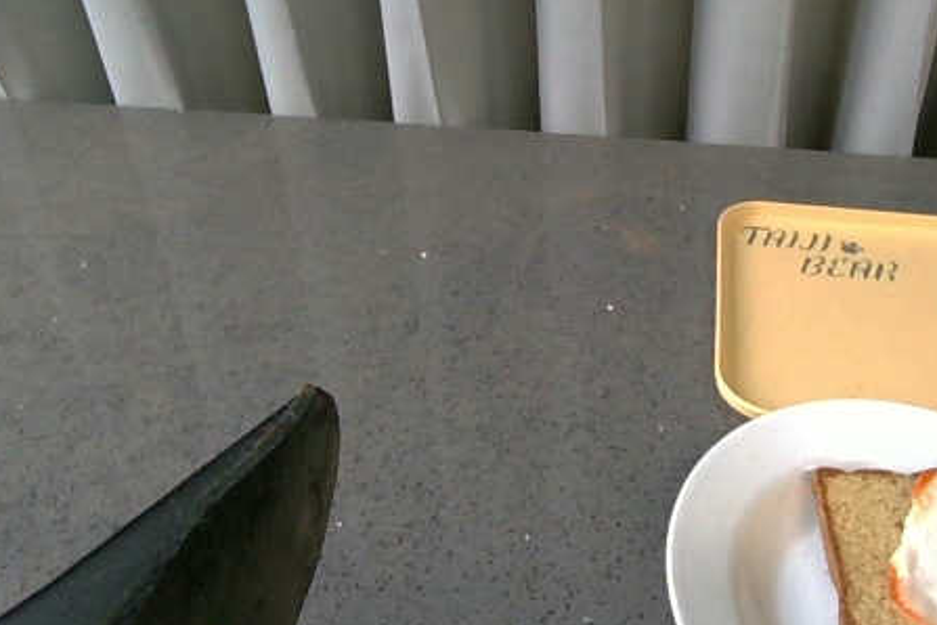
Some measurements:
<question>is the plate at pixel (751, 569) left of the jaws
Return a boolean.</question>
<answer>False</answer>
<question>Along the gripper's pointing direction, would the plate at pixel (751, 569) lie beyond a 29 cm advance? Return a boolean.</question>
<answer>False</answer>
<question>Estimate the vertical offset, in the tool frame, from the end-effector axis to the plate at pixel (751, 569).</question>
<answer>Down 22.7 cm</answer>
